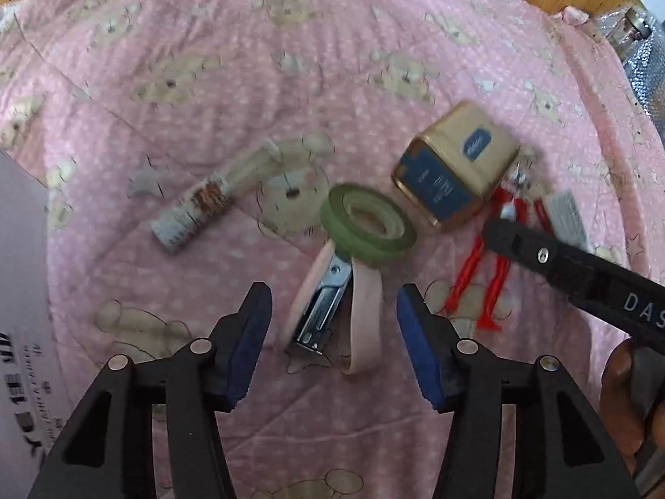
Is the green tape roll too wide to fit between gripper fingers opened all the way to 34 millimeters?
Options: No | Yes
Yes
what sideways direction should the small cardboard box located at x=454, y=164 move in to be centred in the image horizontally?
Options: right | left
left
